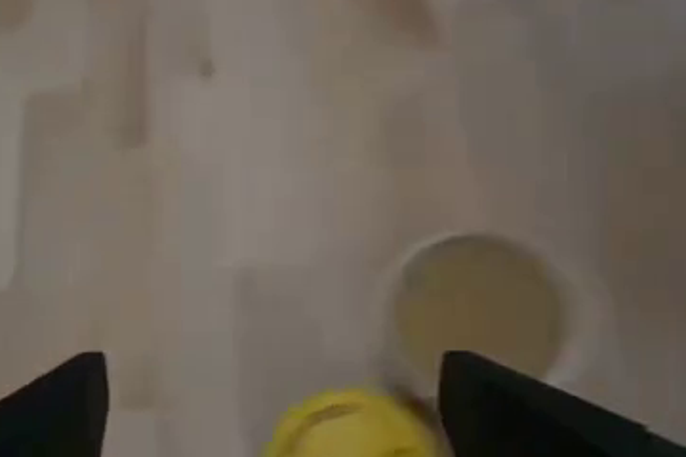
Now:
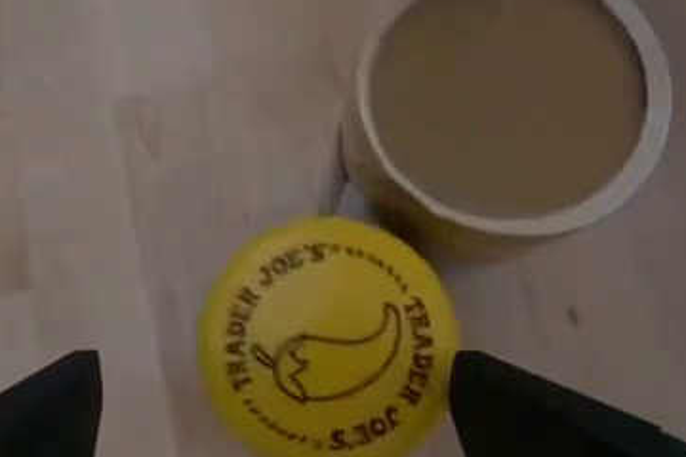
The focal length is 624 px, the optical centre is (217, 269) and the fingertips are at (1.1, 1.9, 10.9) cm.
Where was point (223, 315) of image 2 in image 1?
[281, 442]
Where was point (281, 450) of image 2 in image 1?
out of view
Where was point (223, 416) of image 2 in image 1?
out of view
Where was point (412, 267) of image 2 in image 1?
[409, 426]
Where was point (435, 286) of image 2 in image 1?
[423, 440]
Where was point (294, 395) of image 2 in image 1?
out of view
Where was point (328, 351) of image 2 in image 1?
out of view
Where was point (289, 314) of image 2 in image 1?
[324, 447]
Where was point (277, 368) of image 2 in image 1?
out of view
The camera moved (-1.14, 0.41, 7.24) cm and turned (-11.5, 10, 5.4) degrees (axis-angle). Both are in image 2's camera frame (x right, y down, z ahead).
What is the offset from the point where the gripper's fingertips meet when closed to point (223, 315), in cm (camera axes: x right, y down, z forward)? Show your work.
In image 1: (281, 442)
Lens distortion: small
Without the rotation = (281, 442) rotated by (11.5, -10, -5.4) degrees = (181, 311)
Parallax in x = 181 - 223 = -42 px
Pixels from centre = 181 - 217 = -36 px
Depth = (focal length * move right - pixels from centre * move ahead) / parallax = (624 * (-1.14) - (-36) * 7.24) / (-42) = (-711.36 - (-260.64)) / (-42) = -450.72 / (-42) = 10.7 cm
Right of the camera = (x - centre x) * depth / focal length = (223 - 217) * 10.7 / 624 = 0.1 cm
Down from the camera = (y - centre y) * depth / focal length = (315 - 269) * 10.7 / 624 = 0.8 cm
Offset = (right, down, depth) - fingertips = (0.1, 0.8, 10.7) - (1.1, 1.9, 10.9) = (-1.0, -1.1, -0.2) cm
Between the fingers? maybe
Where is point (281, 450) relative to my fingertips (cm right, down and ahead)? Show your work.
In image 1: out of view, so can't triangulate
Estimated depth ≈ 11.2 cm
Right of the camera = (x - centre x) * depth / focal length = (281 - 217) * 11.2 / 624 = 1.1 cm
Down from the camera = (y - centre y) * depth / focal length = (450 - 269) * 11.2 / 624 = 3.2 cm
Offset = (right, down, depth) - fingertips = (1.1, 3.2, 11.2) - (1.1, 1.9, 10.9) = (0.0, 1.3, 0.3) cm
Between the fingers? maybe
